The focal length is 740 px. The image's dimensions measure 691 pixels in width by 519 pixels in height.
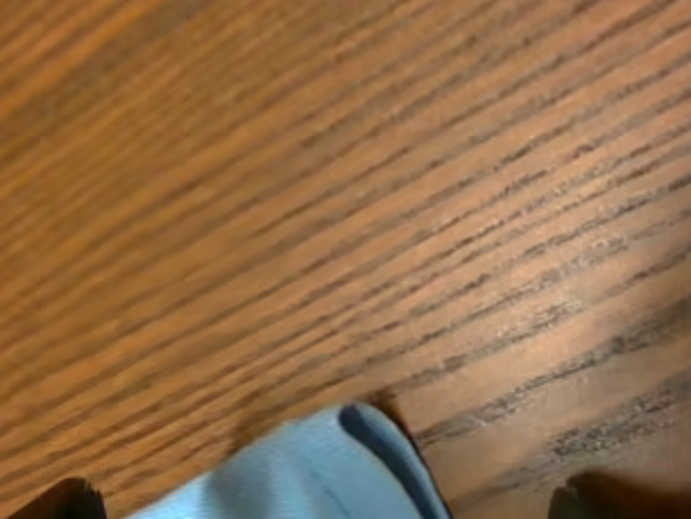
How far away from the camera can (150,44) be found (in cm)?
13.6

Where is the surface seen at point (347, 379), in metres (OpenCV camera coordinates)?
(0.000, 0.019, 0.115)

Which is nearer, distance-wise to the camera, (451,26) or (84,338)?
(451,26)

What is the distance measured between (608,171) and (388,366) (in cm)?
4.2

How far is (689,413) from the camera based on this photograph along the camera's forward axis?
3.76 inches

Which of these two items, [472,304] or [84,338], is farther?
[84,338]

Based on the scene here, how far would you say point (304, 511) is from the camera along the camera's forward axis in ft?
0.380

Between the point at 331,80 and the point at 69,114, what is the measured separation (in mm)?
57

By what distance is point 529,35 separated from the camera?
10.8 cm

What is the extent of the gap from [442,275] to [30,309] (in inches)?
3.28

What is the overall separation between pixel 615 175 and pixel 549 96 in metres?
0.015

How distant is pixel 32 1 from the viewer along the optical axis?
0.150m

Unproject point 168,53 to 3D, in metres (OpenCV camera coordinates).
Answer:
(-0.033, -0.038, 0.134)

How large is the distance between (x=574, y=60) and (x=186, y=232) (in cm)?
6.9

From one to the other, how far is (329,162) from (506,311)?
0.037 m

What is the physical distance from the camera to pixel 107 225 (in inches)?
5.39

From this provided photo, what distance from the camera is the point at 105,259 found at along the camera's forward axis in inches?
5.37

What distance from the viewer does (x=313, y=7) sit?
12.3 cm

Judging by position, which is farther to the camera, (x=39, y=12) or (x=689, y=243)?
(x=39, y=12)

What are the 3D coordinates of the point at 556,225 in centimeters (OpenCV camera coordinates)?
(3.0, -0.5, 10.4)

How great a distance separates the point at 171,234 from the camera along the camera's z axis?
13.1cm
